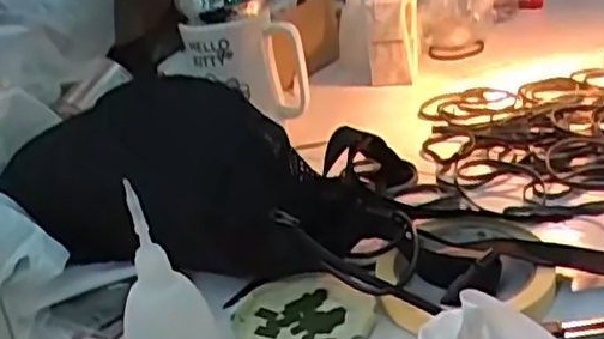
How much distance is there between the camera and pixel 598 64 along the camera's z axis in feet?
2.48

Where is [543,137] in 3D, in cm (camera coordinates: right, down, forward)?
(18.4, -2.5, 59.1)

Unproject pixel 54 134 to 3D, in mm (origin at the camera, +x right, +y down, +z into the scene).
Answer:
(-168, -24, 533)

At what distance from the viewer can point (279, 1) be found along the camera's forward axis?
0.80 metres

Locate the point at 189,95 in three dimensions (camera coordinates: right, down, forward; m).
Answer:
(-0.074, -0.049, 0.519)

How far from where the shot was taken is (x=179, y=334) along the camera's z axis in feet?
1.29

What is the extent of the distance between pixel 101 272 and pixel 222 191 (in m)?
0.10

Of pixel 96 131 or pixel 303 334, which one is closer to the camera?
pixel 303 334

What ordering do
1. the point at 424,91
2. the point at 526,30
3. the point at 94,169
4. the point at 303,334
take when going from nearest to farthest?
the point at 303,334 < the point at 94,169 < the point at 424,91 < the point at 526,30

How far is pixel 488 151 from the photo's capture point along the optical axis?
599 mm

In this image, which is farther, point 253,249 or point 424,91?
point 424,91

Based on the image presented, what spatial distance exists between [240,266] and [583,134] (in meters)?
0.28

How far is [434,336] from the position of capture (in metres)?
0.36

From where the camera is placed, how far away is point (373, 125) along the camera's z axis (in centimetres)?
77.9

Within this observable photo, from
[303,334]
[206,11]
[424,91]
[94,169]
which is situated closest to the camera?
[303,334]

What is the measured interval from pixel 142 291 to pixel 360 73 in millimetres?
495

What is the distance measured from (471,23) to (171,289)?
0.59 m

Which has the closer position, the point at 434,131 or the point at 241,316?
the point at 241,316

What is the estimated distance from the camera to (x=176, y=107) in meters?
0.51

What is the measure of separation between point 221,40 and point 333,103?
0.20 metres

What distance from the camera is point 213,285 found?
0.50 m

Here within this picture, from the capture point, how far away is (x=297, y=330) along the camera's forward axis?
44.0 cm

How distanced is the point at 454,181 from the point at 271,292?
17.3 cm
